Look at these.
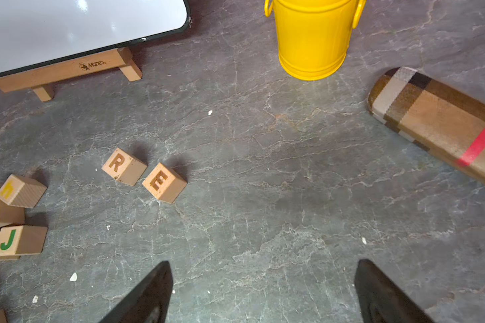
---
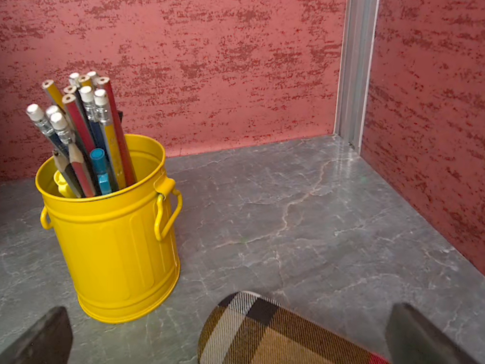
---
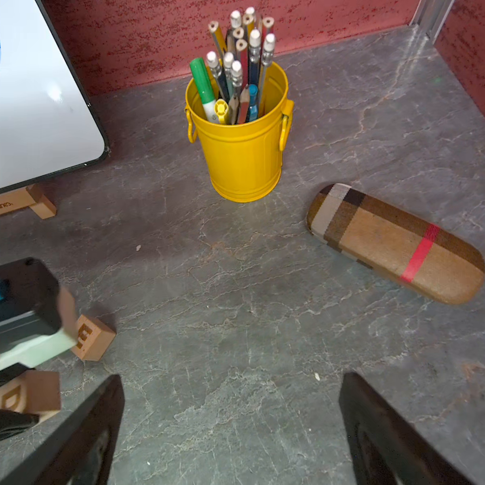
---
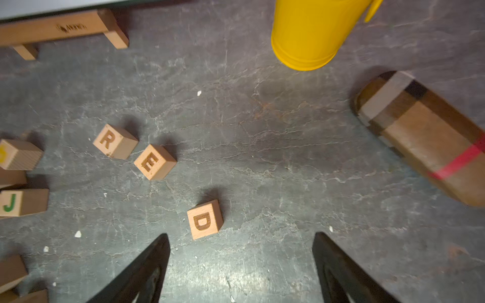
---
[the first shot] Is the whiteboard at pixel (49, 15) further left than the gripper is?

Yep

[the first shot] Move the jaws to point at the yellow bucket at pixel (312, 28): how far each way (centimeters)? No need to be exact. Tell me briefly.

5 centimeters to the right and 9 centimeters up.

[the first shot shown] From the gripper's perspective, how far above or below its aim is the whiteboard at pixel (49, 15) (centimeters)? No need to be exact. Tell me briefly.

You need 10 centimeters up.

